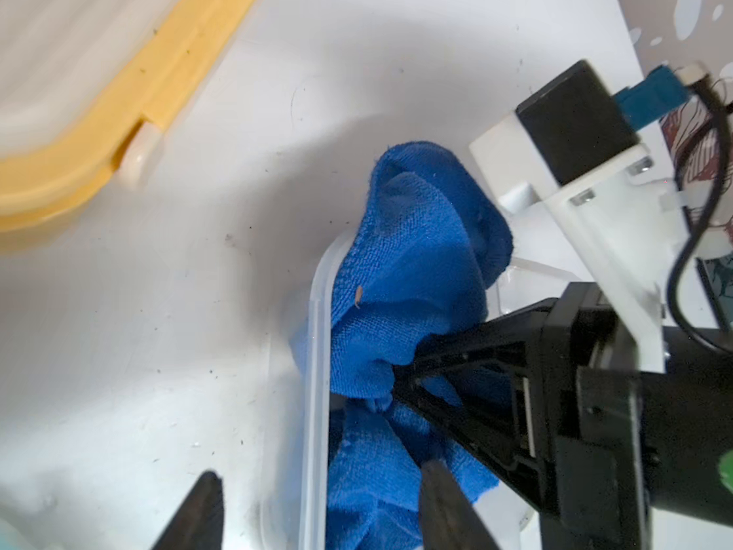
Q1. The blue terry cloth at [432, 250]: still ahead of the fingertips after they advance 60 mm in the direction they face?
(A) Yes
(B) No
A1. (A) Yes

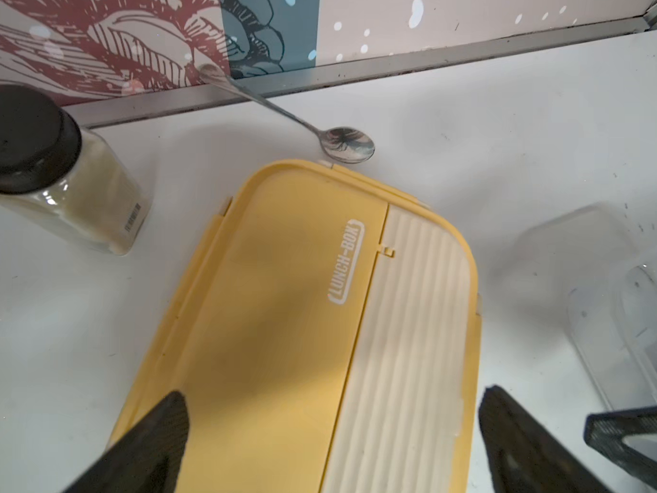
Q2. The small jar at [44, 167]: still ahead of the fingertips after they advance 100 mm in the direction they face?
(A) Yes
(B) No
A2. (B) No

